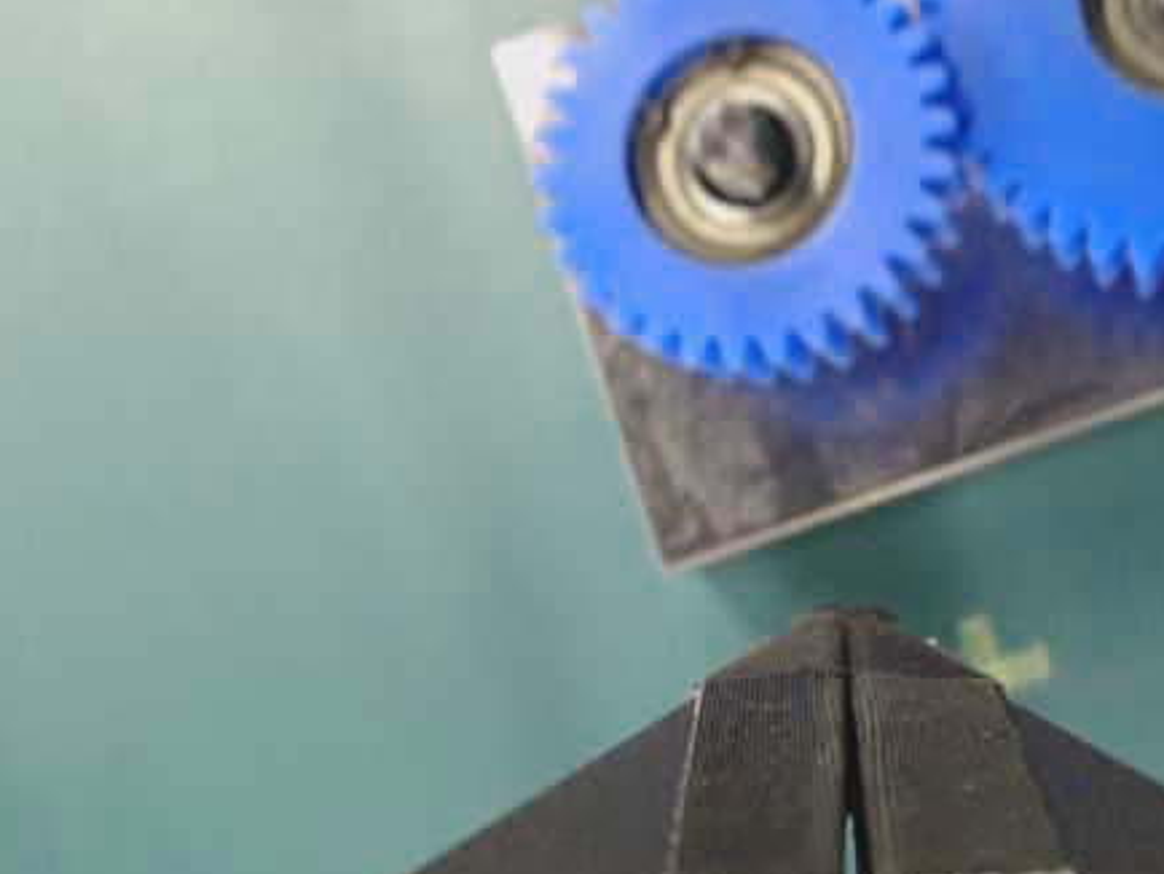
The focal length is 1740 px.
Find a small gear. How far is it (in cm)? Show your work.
Position in the image: (746, 178)
Edges: (540, 167), (958, 167)
Span in the image = 958 - 540 = 418 px
Physical span ≈ 6.1 cm
Depth = focal length * physical span / span in the image = 1740 * 6.1 / 418 = 25.4 cm
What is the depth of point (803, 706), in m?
0.12
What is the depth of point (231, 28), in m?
0.33
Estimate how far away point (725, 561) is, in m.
0.32
